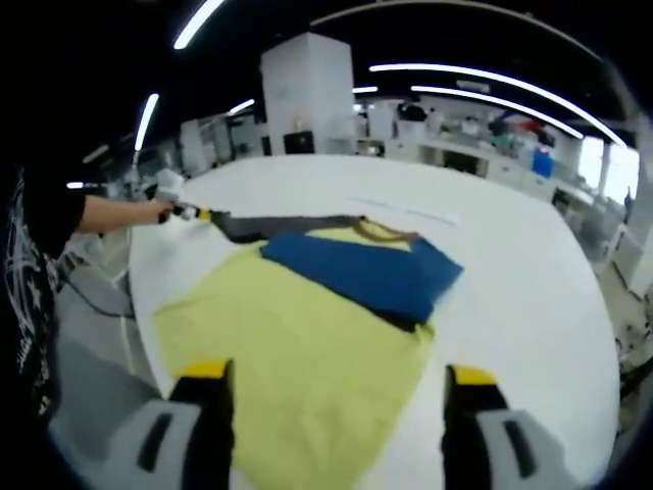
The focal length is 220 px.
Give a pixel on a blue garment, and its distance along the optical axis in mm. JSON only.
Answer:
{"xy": [362, 271], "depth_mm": 310}

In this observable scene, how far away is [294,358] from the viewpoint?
0.688 feet

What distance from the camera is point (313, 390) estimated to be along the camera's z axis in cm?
18.0

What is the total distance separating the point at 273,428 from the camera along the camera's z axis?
0.148 m

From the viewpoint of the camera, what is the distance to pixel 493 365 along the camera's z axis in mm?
170

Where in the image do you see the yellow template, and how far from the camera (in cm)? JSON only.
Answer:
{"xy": [306, 357], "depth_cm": 21.1}

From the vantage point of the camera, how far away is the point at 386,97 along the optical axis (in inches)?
169.16

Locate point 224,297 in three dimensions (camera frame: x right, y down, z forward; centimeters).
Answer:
(-16.6, 4.9, 28.9)

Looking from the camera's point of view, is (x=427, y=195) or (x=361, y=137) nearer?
(x=427, y=195)

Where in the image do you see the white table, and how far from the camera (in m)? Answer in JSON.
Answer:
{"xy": [510, 296], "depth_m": 0.242}

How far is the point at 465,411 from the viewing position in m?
0.055

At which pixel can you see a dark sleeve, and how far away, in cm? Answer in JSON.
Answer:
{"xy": [286, 225], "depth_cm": 45.5}

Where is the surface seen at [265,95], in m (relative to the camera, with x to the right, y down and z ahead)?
(-1.035, -2.521, 2.322)

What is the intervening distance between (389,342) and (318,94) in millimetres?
3045

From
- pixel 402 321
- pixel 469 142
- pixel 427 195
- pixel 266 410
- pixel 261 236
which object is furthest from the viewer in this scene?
pixel 469 142

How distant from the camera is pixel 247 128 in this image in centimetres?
454.8

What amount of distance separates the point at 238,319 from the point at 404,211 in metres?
0.415

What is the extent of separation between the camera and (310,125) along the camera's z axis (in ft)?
7.745

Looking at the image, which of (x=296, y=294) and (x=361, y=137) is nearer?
(x=296, y=294)

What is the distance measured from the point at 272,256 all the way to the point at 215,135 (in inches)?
236.75

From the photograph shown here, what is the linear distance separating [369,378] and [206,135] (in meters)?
6.229
